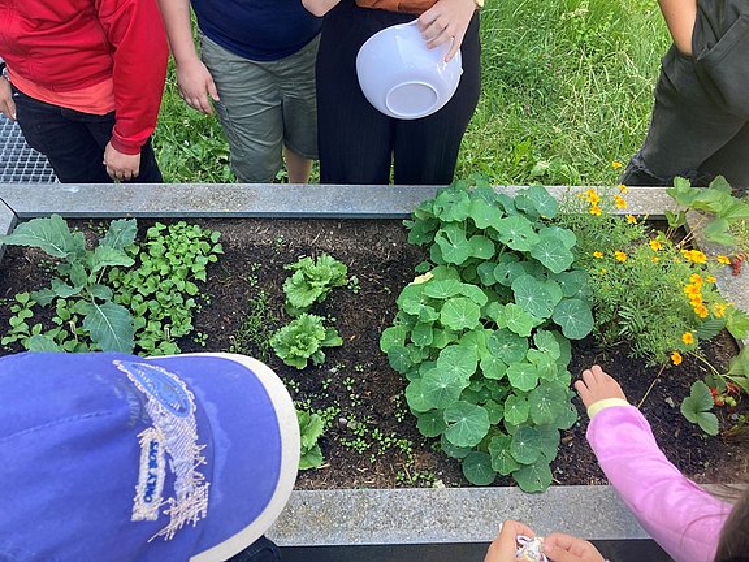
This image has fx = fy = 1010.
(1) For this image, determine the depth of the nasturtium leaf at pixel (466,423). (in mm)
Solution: 2062 mm
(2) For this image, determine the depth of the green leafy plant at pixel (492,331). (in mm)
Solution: 2173 mm
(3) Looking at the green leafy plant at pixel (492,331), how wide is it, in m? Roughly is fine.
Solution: 0.45 m
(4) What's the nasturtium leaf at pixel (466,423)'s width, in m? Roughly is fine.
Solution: 0.09 m
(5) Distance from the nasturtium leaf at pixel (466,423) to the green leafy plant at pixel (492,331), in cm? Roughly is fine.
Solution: 22 cm
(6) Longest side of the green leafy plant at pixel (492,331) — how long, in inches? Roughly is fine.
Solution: 25 in
